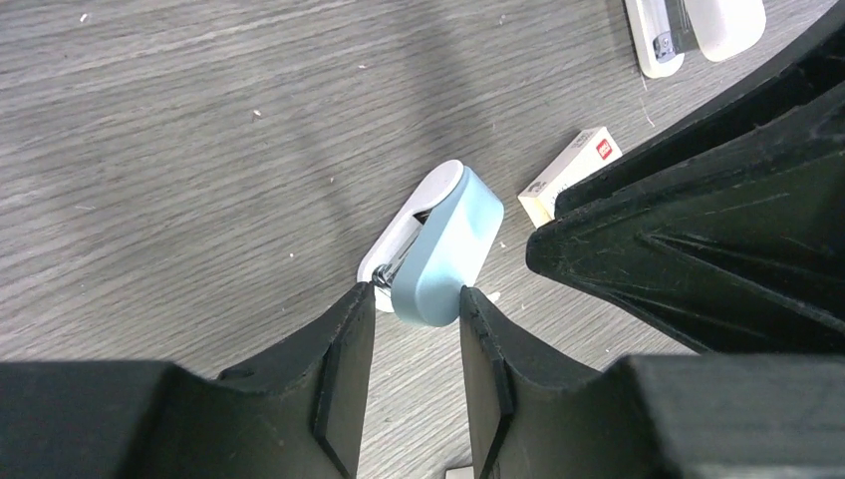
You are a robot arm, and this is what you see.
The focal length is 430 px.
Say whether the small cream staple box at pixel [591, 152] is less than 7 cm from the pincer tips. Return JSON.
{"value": false}

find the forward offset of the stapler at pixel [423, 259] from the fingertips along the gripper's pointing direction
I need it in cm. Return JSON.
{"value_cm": 0.6}

